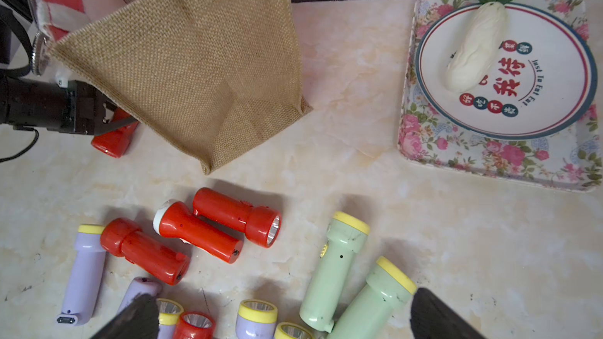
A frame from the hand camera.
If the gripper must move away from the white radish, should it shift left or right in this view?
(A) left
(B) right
(A)
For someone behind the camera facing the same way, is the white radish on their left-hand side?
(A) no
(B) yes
(A)
